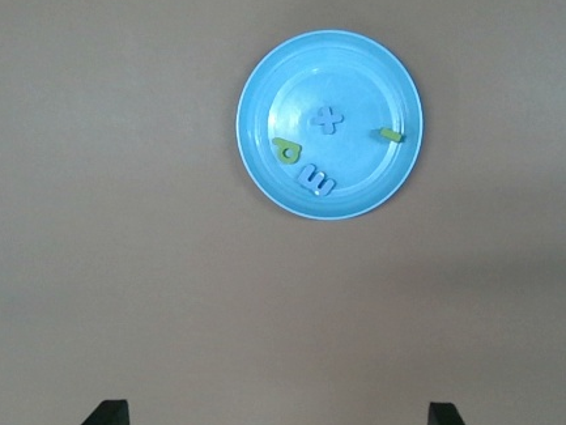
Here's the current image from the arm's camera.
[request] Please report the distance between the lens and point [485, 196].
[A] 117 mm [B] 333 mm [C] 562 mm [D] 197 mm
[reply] C
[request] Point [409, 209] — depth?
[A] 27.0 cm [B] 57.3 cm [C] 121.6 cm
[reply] B
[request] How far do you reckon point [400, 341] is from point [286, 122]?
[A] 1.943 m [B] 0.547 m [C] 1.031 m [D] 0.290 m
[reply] D
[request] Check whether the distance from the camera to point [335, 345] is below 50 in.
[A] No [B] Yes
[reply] B
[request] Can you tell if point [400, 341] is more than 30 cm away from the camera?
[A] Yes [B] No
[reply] A
